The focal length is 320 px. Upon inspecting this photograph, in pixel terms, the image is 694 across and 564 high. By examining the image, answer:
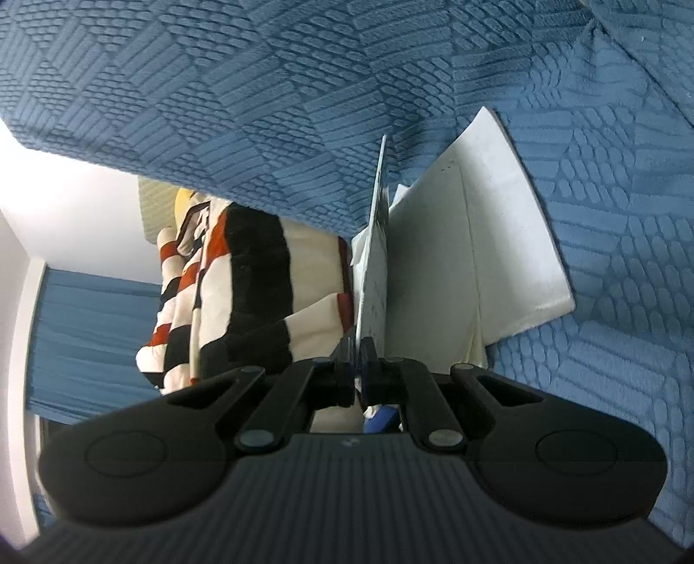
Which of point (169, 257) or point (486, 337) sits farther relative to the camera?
point (169, 257)

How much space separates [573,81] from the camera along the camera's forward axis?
13.4 cm

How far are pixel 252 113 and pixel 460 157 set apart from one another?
0.17m

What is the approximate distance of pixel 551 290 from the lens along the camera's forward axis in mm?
151

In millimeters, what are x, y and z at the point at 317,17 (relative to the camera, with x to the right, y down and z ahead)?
(-23, -164, 156)

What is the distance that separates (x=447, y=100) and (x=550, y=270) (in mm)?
149

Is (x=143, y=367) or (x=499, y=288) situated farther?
(x=143, y=367)

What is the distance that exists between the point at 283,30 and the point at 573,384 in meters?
0.27

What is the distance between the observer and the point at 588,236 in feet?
0.44

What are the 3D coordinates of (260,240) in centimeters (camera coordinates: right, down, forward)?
(-10.9, -4.1, 36.8)

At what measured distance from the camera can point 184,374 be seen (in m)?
0.52

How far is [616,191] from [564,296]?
0.207 ft

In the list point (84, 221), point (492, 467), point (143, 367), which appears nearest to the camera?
point (492, 467)

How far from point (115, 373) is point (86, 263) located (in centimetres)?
113.2

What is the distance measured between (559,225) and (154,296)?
131.41 inches

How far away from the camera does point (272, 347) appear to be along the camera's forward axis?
317 millimetres

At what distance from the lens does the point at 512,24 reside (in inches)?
5.45

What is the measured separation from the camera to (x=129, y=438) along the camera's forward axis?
4.8 cm

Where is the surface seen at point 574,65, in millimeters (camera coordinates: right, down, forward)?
(136, -129, 131)

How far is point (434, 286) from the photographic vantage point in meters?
0.24

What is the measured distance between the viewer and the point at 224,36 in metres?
0.16

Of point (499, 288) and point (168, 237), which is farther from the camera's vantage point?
point (168, 237)

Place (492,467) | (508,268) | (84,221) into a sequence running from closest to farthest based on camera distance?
(492,467)
(508,268)
(84,221)
